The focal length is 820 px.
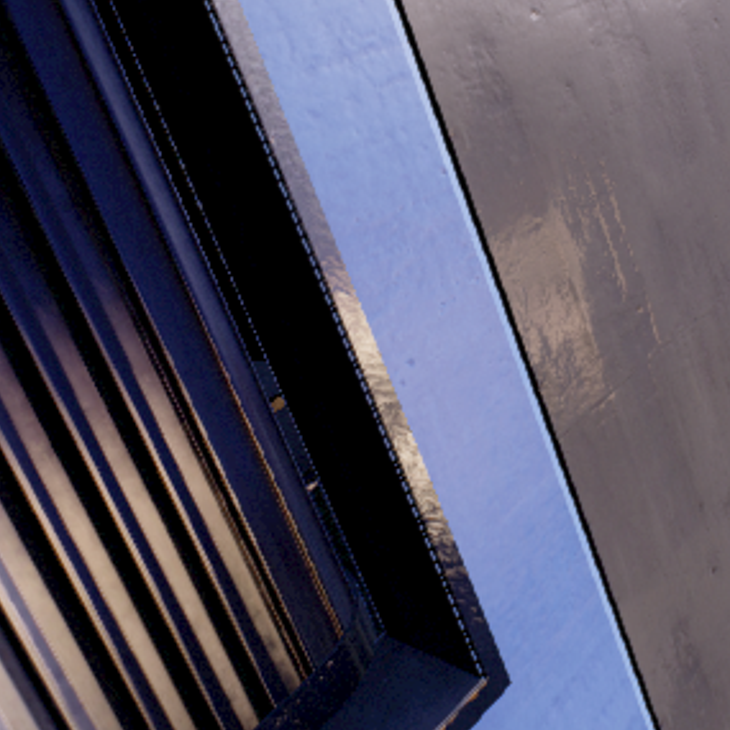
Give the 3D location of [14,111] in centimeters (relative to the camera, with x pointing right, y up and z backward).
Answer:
(-77, 57, -186)

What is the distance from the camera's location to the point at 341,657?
2.41 meters

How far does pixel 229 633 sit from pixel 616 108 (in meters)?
1.92

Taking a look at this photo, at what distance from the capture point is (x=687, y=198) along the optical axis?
2769 mm

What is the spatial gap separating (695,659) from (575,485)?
895mm

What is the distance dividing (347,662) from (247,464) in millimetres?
652

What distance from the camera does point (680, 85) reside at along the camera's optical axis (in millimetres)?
2736

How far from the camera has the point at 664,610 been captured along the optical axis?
8.92 ft

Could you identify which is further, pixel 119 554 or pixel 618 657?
pixel 618 657

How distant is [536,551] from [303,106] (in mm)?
1384

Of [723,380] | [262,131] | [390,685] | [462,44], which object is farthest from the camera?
[723,380]

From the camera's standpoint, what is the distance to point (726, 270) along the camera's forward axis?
2.92m

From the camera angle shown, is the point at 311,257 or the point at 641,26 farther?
the point at 641,26

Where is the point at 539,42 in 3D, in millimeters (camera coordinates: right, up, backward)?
(524, 971, -2322)

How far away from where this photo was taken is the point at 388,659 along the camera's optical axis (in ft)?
8.18

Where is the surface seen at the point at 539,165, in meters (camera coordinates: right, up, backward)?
(0.52, 0.60, -2.33)

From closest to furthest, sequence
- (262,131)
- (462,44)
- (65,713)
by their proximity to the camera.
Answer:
(262,131) < (65,713) < (462,44)

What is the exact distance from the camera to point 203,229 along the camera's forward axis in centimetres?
1510

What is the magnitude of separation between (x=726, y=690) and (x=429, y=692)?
1.31m

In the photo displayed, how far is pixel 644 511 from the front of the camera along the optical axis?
265 cm

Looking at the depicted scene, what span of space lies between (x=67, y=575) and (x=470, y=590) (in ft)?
3.20

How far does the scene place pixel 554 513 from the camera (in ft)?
7.89

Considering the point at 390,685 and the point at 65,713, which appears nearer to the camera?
the point at 65,713
